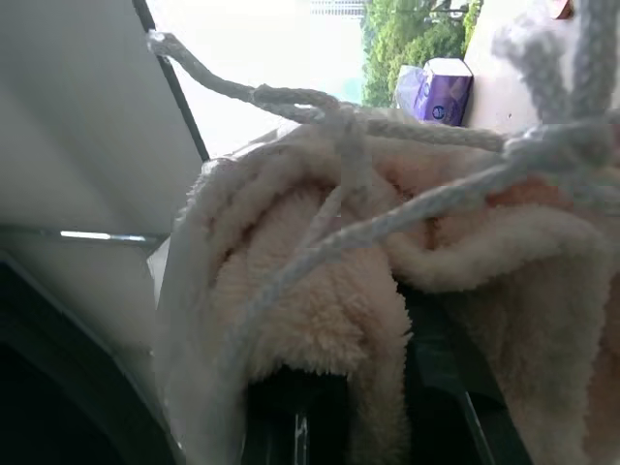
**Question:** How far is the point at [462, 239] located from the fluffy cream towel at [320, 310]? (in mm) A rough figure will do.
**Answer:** Best guess: 29 mm.

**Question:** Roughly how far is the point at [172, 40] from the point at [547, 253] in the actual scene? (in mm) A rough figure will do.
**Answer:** It comes to 79 mm.

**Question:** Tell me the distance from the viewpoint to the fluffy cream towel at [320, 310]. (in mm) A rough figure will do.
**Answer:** That's 60 mm.

